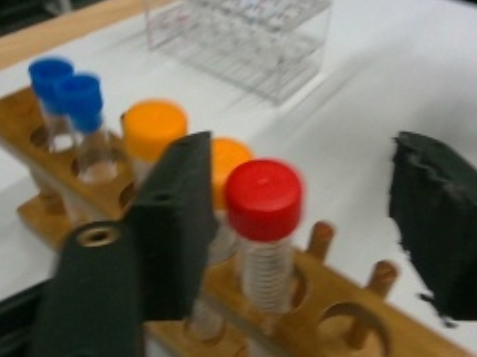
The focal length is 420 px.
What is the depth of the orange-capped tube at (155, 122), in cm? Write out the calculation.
Real size ≈ 2.2 cm
Edges: (129, 153), (173, 102)
Size in pixels = √((173 − 129)² + (153 − 102)²) = 67 px
Depth = focal length × real size / size in pixels = 420 × 2.2 / 67 = 13.8 cm
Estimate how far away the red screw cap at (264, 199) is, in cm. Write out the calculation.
Real size ≈ 2.2 cm
Edges: (264, 159), (264, 241)
Size in pixels = 241 − 159 = 82 px
Depth = focal length × real size / size in pixels = 420 × 2.2 / 82 = 11.3 cm
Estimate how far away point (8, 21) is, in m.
1.732
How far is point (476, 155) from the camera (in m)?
0.329
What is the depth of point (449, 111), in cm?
37.2
